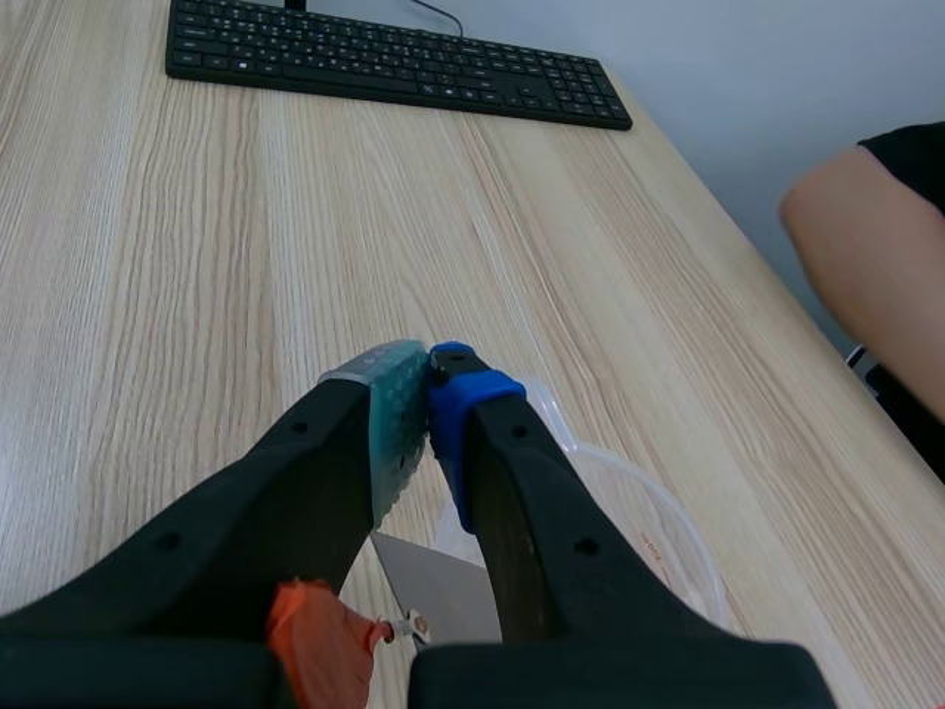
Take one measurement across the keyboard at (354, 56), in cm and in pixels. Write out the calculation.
True size ≈ 40.9 cm
Opposite edges: (166, 34), (614, 88)
Apparent size = √((614 − 166)² + (88 − 34)²) = 451 px
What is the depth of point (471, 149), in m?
0.47
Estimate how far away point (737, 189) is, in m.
0.69
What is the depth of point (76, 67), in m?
0.41
